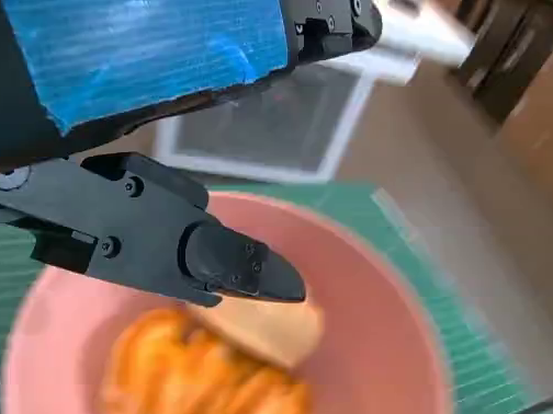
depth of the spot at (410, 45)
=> 101.5 cm, roughly.
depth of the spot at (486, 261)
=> 162.7 cm, roughly.
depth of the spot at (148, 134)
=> 167.1 cm, roughly.
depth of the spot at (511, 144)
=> 237.5 cm, roughly.
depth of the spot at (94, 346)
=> 20.8 cm, roughly.
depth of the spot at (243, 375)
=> 22.1 cm, roughly.
